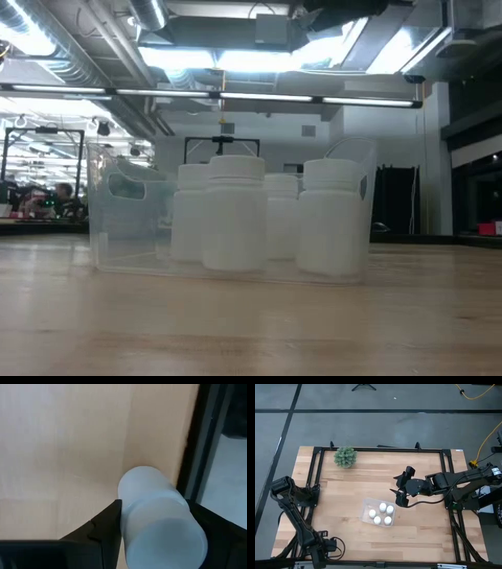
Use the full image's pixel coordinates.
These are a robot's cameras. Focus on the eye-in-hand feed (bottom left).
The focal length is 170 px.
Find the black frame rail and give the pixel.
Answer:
(204, 445)

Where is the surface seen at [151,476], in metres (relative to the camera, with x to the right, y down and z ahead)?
(0.017, 0.000, 0.101)

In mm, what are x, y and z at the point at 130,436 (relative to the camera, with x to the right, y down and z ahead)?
(5, -28, 118)

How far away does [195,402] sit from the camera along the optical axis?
0.387ft

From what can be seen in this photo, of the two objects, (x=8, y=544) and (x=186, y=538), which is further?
(x=186, y=538)

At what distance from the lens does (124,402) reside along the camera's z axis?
111mm

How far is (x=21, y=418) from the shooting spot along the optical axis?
0.10m

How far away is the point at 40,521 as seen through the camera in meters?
0.12

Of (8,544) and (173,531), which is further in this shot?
(173,531)

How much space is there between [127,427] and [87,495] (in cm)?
5.7

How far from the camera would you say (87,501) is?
0.414 feet

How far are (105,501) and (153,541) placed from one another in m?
0.07

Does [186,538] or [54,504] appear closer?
[186,538]

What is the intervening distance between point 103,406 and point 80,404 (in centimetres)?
1.4

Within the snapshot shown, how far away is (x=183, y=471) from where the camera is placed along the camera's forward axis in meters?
0.13

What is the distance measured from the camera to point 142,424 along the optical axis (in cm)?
11.7

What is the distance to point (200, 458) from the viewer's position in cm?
12.3

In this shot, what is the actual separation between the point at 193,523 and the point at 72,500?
8.9 cm
